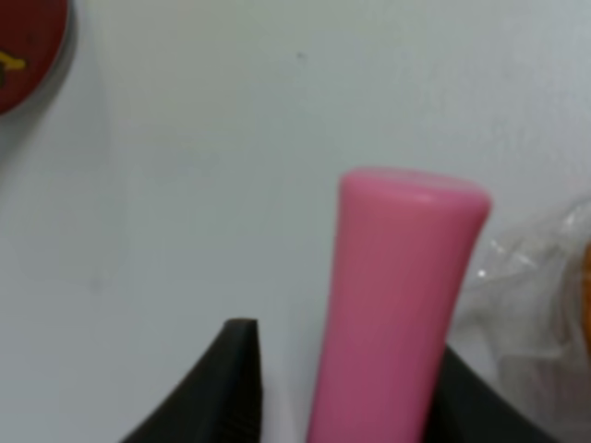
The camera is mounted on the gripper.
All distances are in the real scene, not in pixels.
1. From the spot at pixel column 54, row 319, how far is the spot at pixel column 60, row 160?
5.1 cm.
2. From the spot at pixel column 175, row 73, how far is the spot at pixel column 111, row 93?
2.3 cm.
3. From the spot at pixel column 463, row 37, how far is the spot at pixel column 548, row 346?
7.9 cm.
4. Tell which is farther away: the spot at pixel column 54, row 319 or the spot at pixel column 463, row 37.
The spot at pixel column 54, row 319.
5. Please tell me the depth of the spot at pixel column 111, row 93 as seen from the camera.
17.9 cm.
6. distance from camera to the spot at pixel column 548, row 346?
13.0 cm.
